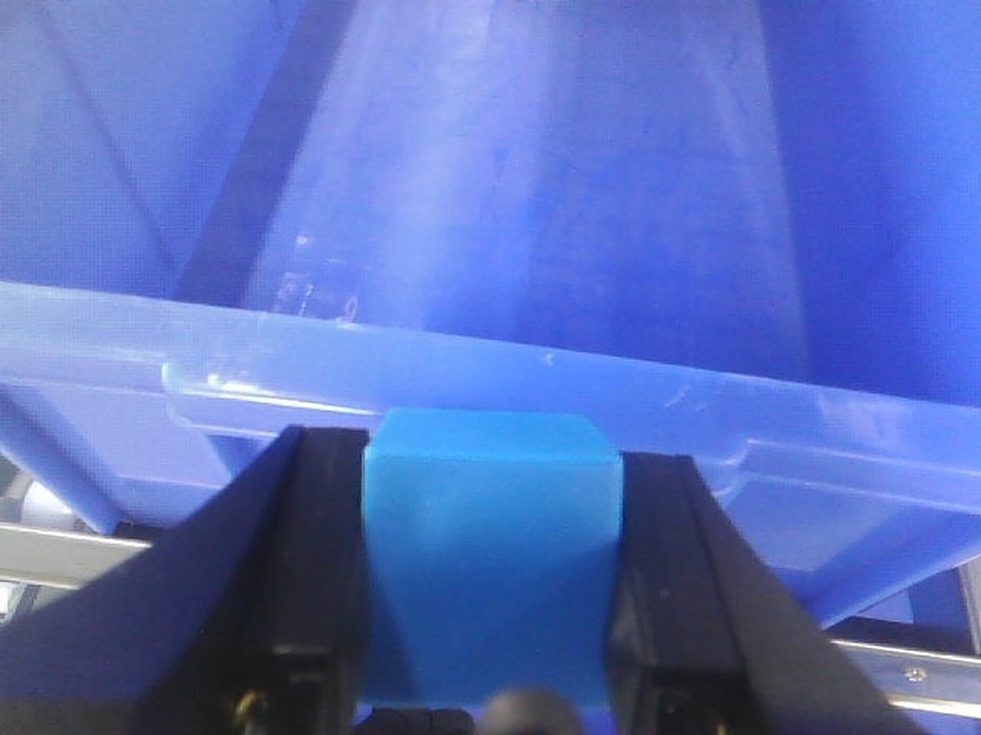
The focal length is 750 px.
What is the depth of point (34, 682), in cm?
5.6
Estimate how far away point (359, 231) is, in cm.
40.0
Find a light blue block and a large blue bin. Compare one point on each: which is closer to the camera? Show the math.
Light blue block: at (492, 509), depth ≈ 9.6 cm
Large blue bin: at (696, 215), depth ≈ 41.8 cm
Comparison: 9.6 < 41.8
Closer to the camera: light blue block
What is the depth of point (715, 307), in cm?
38.4
